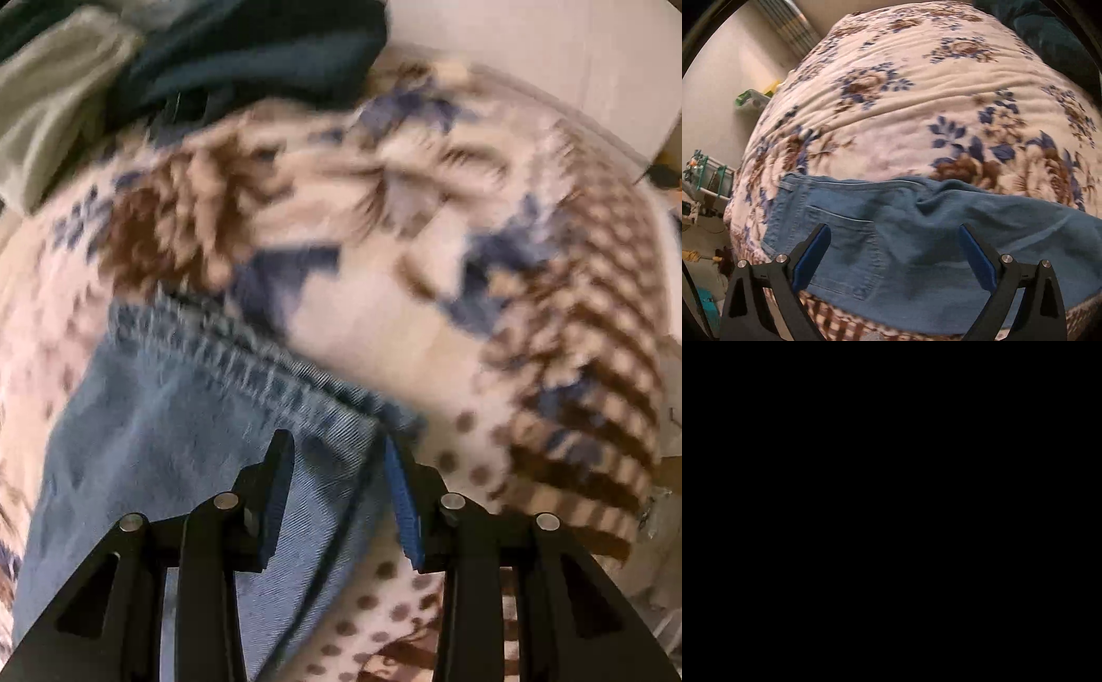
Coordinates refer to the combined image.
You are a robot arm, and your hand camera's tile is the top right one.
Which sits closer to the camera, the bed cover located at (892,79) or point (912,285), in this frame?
Should be point (912,285).
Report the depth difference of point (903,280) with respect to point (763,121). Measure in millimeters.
My estimate is -319 mm.
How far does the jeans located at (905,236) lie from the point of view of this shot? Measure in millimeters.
It's roughly 200 mm from the lens.
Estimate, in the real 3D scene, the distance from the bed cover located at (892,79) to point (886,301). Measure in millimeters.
It comes to 443 mm.
